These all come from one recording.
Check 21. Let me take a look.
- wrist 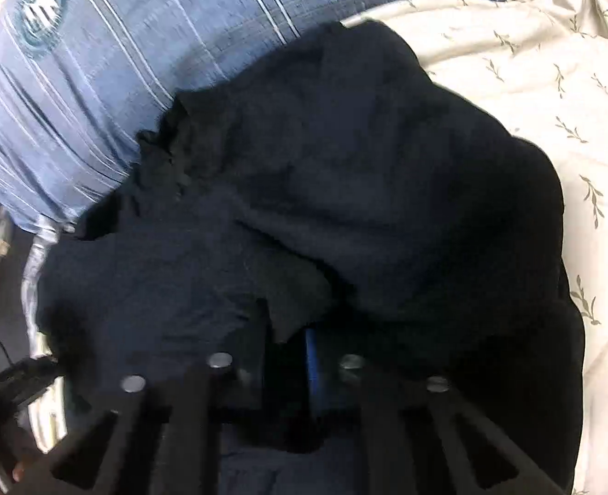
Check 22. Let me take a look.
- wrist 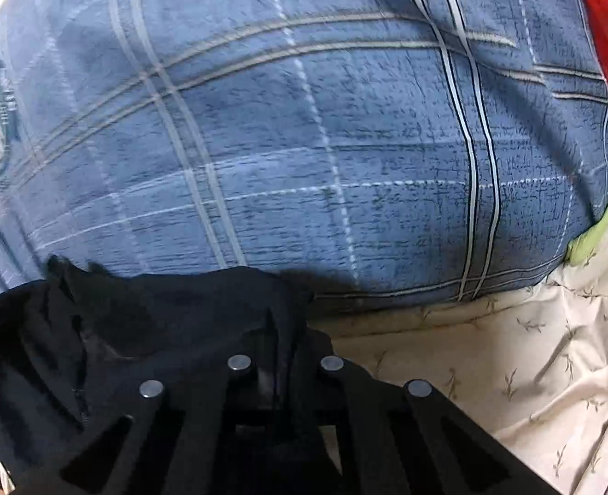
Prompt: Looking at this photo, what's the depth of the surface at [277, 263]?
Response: The surface at [277, 263] sits about 225mm away.

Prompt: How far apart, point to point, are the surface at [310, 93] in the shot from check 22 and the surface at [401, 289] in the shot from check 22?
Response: It comes to 158mm.

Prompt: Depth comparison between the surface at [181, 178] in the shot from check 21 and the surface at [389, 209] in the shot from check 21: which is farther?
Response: The surface at [181, 178] in the shot from check 21 is further away.

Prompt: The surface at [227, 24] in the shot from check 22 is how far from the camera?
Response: About 127mm.

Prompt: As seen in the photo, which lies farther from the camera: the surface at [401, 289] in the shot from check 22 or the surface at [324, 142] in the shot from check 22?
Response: Farther: the surface at [401, 289] in the shot from check 22

